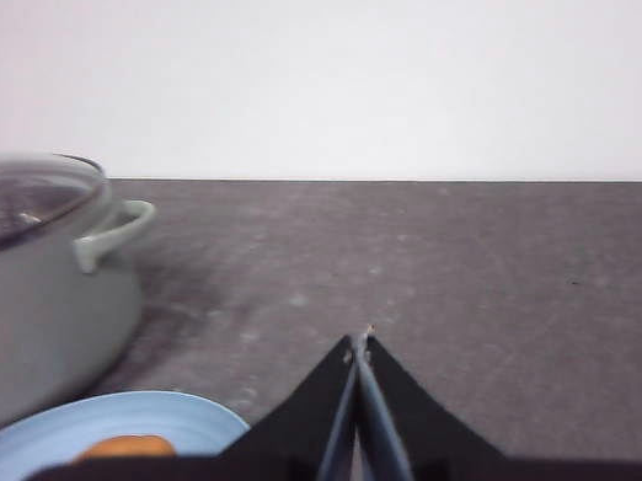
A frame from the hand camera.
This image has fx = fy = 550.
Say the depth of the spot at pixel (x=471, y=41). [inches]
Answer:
27.5 inches.
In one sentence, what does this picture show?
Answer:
A robot's gripper points out over a dark countertop, with a light-colored pot and a blue plate holding something orange on the left.
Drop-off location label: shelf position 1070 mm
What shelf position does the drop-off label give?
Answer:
The label gives a shelf position of 1070 mm.
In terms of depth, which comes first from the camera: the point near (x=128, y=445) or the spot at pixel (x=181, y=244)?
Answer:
The point near (x=128, y=445).
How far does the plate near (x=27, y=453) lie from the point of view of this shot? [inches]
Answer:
13.5 inches.
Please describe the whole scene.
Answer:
A mottled dark grey-brown surface stretches back to a plain white wall. On the left are a pale pot with a see-through lid and a light blue plate with an orange item on it. Dark gripper fingers reach in from the bottom of the view.
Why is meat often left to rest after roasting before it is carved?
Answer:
Resting helps the meat keep more of its juices when it is cut.
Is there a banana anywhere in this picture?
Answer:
No, there is no banana in view.
